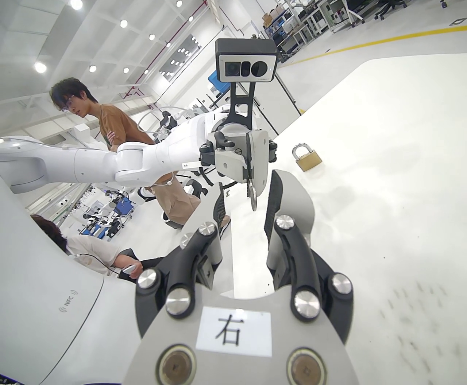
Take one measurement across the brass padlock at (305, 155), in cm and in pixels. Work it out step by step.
True span ≈ 4.3 cm
Endpoints: (296, 162), (313, 150)
Span in pixels = √((313 - 296)² + (162 - 150)²) = 21 px
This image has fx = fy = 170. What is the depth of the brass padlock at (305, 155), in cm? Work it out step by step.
Depth = focal length · true span / span in pixels = 170 · 4.3 / 21 = 34.8 cm
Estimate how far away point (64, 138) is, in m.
4.433
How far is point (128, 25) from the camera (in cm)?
371.5
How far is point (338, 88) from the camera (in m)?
0.525
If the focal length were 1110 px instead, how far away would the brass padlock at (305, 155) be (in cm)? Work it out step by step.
Depth = focal length · true span / span in pixels = 1110 · 4.3 / 21 = 227.3 cm
